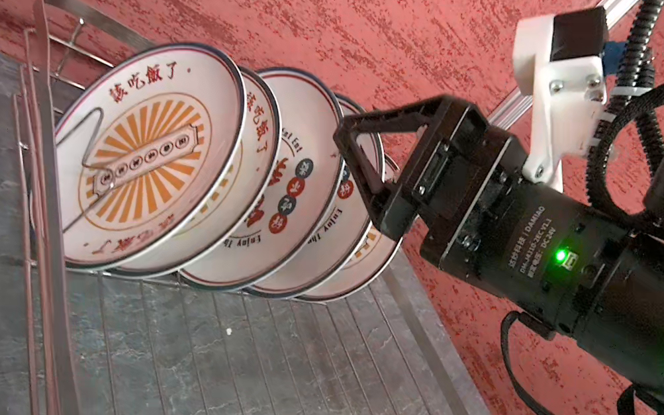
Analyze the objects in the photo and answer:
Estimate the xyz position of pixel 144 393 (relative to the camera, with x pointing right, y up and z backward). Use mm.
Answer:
(-129, -126, -342)

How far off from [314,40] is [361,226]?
318 millimetres

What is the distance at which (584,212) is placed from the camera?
17.6 cm

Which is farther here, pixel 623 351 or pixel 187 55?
pixel 187 55

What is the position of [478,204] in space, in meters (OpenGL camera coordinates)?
(0.065, 0.001, -0.189)

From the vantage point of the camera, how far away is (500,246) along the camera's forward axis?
7.46 inches

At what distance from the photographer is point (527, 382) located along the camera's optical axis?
0.71 metres

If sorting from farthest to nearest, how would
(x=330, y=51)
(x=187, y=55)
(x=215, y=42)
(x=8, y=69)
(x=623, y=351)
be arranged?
(x=330, y=51), (x=215, y=42), (x=8, y=69), (x=187, y=55), (x=623, y=351)

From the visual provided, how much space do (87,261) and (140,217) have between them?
40mm

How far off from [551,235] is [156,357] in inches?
12.28

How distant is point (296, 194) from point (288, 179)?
0.049 ft

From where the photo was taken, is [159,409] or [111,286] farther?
[111,286]

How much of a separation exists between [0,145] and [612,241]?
1.489 feet

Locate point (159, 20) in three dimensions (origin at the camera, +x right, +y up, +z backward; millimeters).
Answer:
(-178, 188, -545)

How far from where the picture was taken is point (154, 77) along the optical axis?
1.311ft

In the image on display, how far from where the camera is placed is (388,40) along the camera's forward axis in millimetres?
655

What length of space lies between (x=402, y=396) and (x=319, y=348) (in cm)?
13.0

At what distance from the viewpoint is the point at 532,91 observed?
0.719 feet

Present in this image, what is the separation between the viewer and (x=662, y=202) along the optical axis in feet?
0.47

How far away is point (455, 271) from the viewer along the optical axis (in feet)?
0.65

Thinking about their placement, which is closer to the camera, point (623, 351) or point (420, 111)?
point (623, 351)

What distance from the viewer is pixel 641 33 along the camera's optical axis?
16.7 cm

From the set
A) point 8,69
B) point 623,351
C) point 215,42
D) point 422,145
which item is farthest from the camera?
point 215,42
